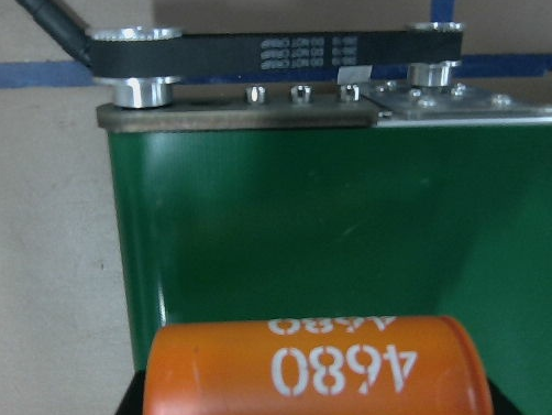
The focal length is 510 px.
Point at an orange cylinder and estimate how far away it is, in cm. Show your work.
Pixel: (326, 390)
Edges: (145, 389), (487, 389)
Size in pixels = 487 - 145 = 342 px
Real size ≈ 8.4 cm
Depth = focal length × real size / size in pixels = 510 × 8.4 / 342 = 12.5 cm
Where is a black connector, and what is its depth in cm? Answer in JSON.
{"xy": [47, 13], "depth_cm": 19.2}
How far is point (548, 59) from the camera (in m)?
0.224
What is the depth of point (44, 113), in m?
0.209
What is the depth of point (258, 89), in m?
0.152
